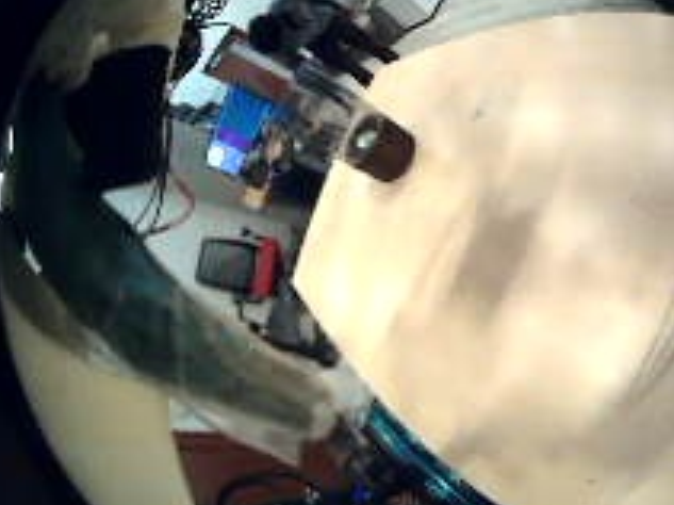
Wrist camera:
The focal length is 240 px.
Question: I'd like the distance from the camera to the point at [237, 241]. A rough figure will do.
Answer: 230cm.

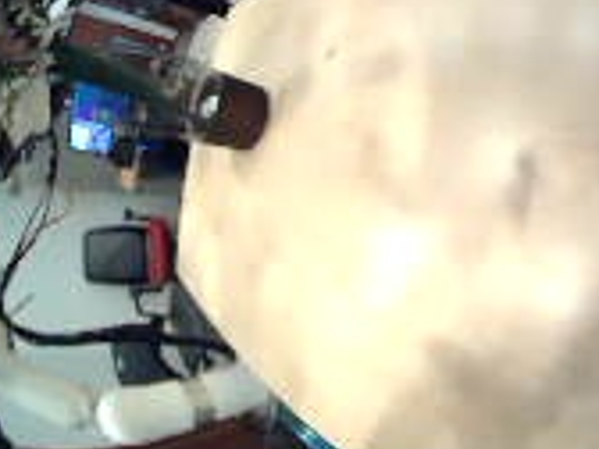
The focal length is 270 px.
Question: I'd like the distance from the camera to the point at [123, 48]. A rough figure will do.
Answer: 27cm.

